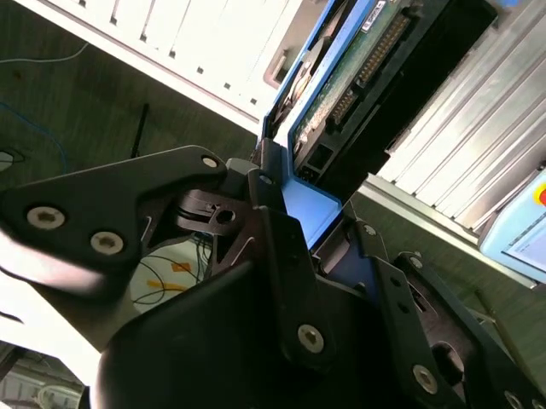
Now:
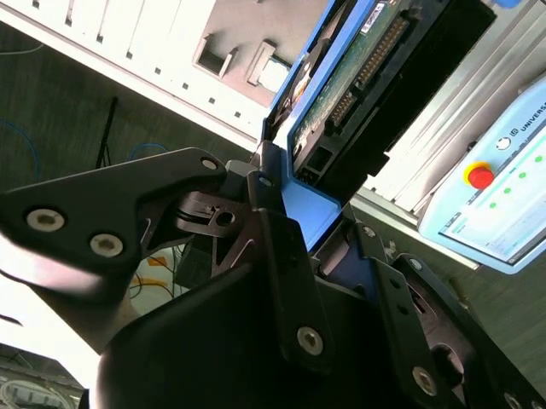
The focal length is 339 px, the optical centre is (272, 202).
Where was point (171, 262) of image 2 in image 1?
[195, 268]
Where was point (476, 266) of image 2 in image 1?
[533, 285]
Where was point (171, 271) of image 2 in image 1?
[195, 277]
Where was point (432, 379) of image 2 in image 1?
on the gripper
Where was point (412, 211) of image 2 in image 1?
[471, 228]
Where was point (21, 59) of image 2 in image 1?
[57, 66]
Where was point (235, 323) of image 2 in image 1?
on the gripper
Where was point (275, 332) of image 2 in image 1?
on the gripper
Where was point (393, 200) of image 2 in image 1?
[453, 217]
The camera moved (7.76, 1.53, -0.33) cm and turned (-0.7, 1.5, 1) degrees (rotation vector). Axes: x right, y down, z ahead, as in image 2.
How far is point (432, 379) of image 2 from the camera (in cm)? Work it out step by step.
Same point in image 1: it moves with the camera, so can't triangulate
Depth ~ 7.3 cm
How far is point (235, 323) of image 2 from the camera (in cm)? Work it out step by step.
Same point in image 1: it moves with the camera, so can't triangulate
Depth ~ 6.9 cm
